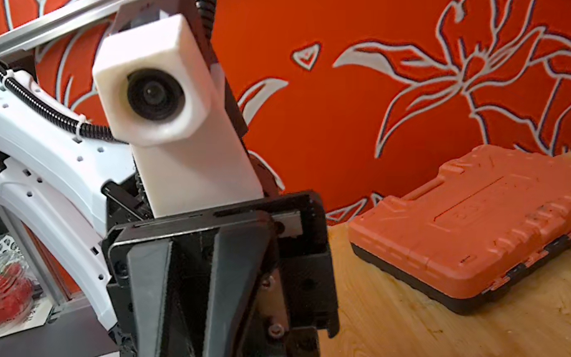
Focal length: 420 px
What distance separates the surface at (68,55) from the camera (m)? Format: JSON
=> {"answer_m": 0.606}
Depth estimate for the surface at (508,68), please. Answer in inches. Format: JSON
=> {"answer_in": 30.7}
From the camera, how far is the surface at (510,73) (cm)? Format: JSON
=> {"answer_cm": 78.4}
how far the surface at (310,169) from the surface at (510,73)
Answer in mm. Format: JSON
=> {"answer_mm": 334}
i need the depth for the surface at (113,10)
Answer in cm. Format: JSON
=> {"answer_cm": 58.7}
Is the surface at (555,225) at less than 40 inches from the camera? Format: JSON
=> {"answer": true}
